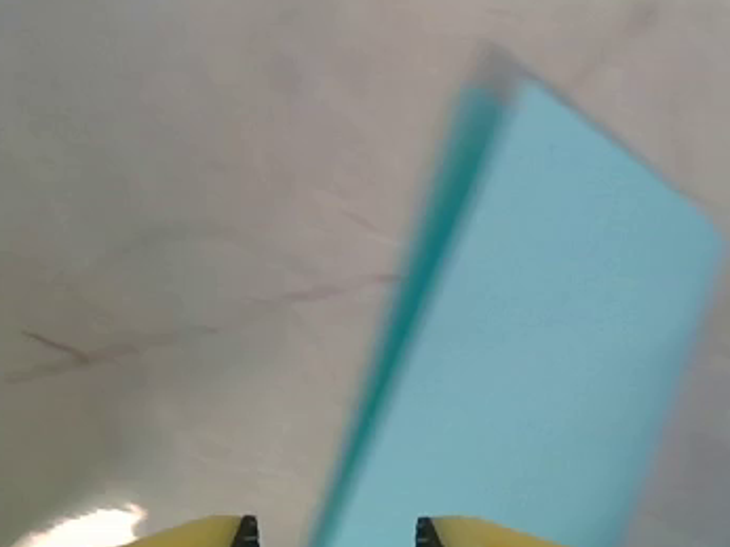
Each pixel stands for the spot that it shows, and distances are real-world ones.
From the spot at (98, 541) to the spot at (169, 419) it is 0.7 in.
From the lens, the spot at (205, 36) is about 3.8 in away.
For the spot at (98, 541) versus the spot at (596, 112), closer to the camera is the spot at (98, 541).
In camera coordinates, the spot at (378, 334) has a depth of 5.0 in.
The spot at (169, 537) is at a depth of 3.3 in.
Looking at the spot at (169, 419) and the spot at (448, 186), the one further back is the spot at (448, 186).
